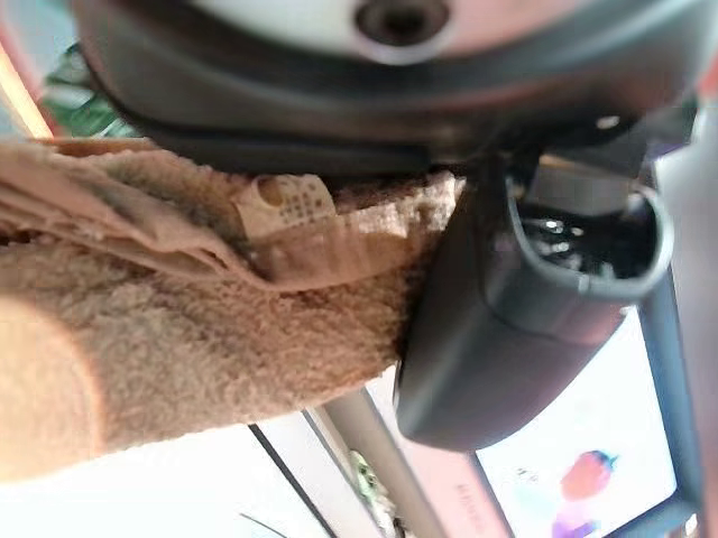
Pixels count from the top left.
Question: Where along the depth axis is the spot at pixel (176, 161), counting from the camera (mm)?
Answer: 73 millimetres

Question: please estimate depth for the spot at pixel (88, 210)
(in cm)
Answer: 7.3 centimetres

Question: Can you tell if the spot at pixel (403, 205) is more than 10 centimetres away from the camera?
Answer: No

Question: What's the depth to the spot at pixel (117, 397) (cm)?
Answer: 7.6 centimetres

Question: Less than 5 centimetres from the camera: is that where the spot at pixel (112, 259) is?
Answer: No

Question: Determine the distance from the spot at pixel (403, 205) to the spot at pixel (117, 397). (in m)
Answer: 0.075 metres

